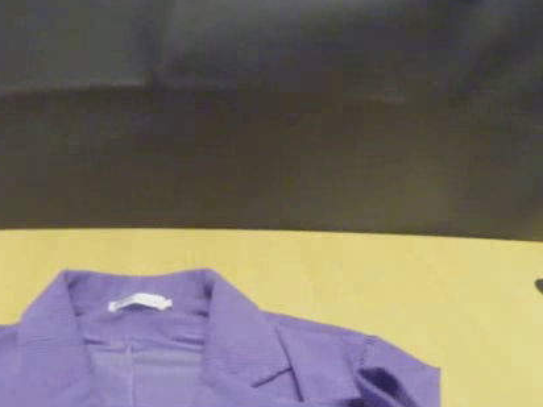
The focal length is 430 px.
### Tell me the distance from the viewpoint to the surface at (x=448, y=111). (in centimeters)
50.7

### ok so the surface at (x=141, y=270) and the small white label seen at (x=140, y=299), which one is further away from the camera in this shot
surface at (x=141, y=270)

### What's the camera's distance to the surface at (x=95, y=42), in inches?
17.1

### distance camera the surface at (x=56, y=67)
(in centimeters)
44.2

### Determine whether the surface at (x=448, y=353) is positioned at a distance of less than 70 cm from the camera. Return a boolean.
true

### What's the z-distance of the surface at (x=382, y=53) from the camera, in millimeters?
465

